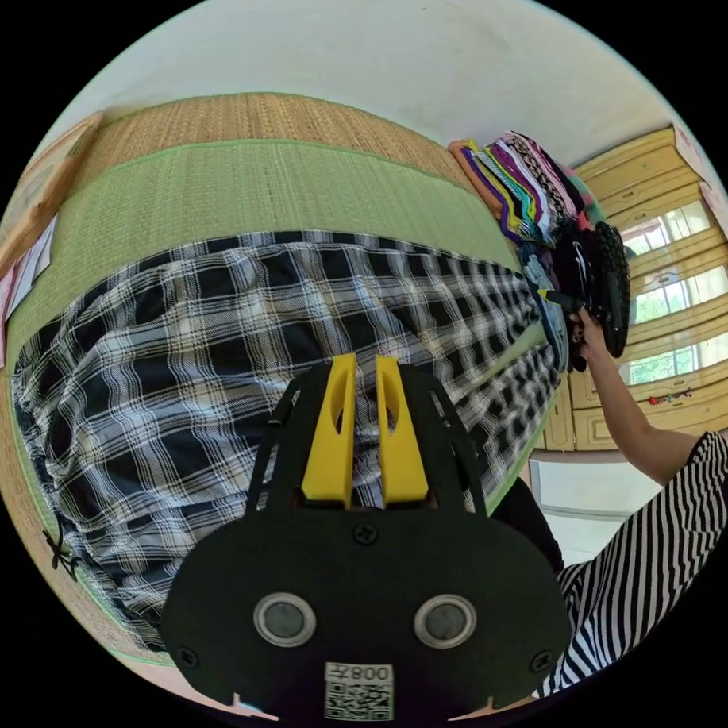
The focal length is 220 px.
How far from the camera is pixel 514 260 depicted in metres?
0.492

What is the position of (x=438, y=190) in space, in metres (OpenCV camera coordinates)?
(0.155, -0.362, 0.368)

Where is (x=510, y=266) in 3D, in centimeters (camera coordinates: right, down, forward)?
(37.1, -24.9, 46.3)

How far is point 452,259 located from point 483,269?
3.79 inches

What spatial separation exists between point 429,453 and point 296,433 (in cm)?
4.8

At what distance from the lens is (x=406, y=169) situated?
12.99 inches

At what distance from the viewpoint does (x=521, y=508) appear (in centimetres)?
27.9

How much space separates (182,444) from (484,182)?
833 millimetres

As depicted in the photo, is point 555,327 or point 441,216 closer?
point 441,216

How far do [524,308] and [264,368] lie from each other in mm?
537

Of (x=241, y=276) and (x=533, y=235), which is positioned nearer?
(x=241, y=276)

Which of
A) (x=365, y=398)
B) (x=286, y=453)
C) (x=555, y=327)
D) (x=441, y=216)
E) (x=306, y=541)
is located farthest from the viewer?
(x=555, y=327)

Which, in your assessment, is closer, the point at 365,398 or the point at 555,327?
the point at 365,398

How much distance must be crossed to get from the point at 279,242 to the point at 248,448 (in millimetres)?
191

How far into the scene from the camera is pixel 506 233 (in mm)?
501

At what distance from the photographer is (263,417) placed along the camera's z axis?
16.3 cm

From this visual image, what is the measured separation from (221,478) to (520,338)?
53.1 centimetres

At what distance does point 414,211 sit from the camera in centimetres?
30.7

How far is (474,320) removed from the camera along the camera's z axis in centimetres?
31.9

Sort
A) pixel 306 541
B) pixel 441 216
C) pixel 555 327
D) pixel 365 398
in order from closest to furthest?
1. pixel 306 541
2. pixel 365 398
3. pixel 441 216
4. pixel 555 327

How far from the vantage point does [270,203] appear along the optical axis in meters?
0.194

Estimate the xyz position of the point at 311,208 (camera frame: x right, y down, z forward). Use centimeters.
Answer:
(-6.1, -18.0, 21.8)

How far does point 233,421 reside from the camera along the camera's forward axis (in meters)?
0.152
